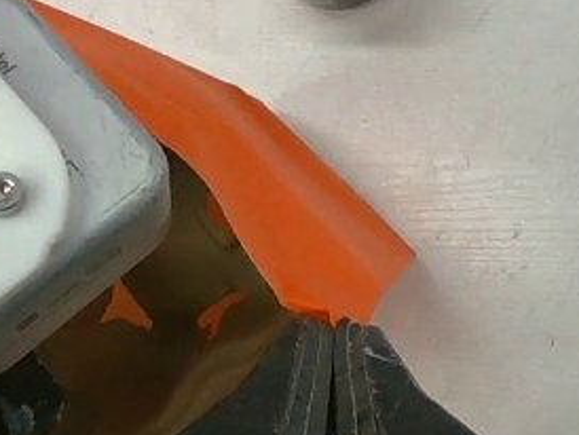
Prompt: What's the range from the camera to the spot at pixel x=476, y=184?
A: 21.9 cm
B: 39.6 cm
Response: B

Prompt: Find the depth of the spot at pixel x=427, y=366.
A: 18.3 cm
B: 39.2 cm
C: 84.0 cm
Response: B

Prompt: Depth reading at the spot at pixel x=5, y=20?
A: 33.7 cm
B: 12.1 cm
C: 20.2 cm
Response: B

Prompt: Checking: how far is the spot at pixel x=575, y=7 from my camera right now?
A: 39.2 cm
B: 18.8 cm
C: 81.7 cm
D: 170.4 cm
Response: A

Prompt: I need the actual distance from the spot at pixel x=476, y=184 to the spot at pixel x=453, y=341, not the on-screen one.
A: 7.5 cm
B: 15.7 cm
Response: A

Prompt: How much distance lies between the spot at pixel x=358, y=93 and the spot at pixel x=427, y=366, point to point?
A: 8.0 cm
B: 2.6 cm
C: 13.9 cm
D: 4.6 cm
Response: C

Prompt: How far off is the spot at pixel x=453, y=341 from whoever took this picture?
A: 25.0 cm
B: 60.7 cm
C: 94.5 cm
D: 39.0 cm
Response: D

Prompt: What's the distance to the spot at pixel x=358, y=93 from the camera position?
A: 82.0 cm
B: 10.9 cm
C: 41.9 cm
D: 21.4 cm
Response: C

